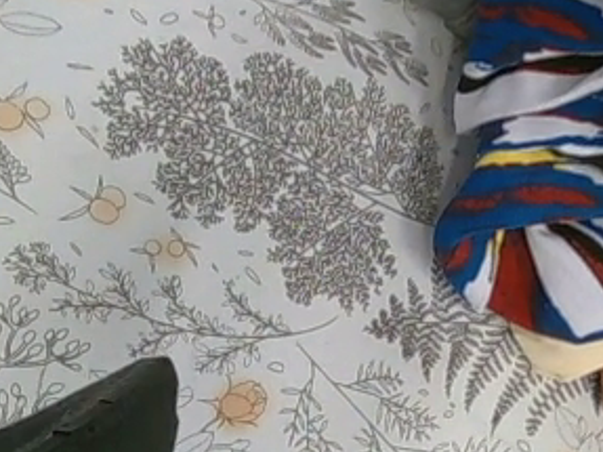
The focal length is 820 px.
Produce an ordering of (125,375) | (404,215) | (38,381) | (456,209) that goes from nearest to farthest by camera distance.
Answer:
1. (125,375)
2. (38,381)
3. (456,209)
4. (404,215)

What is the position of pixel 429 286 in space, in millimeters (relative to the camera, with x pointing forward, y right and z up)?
(375, 60, -28)

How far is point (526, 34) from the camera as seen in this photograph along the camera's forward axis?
0.331 meters

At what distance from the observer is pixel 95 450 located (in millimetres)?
116

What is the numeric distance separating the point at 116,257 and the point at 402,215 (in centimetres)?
12.7

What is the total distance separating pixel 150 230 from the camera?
332 millimetres

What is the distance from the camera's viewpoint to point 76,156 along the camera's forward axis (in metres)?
0.326

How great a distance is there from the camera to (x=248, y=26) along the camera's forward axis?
0.360 meters

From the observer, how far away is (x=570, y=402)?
39.7 centimetres

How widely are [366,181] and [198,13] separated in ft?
0.327

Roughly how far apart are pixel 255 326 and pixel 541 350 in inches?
5.68

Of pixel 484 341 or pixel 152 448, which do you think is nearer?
pixel 152 448

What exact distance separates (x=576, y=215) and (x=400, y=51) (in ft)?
0.379

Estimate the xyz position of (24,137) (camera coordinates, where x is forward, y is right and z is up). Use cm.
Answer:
(32.0, -10.0, 3.2)

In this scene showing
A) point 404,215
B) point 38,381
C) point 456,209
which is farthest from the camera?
point 404,215

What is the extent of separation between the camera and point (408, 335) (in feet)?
1.205

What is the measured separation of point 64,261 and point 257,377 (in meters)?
0.087

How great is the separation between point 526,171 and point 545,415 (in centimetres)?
13.1

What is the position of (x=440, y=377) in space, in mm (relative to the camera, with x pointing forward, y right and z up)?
(370, 64, -70)

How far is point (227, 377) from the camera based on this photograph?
33.4cm

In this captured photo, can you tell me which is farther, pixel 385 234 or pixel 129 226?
pixel 385 234

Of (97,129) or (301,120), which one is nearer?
(97,129)

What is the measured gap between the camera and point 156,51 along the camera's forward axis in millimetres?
343
